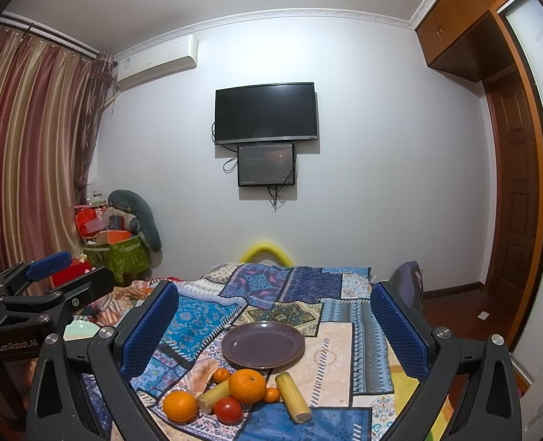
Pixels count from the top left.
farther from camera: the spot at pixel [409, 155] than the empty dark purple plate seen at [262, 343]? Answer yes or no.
yes
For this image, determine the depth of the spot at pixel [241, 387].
30 cm
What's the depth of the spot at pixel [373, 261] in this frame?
159 cm
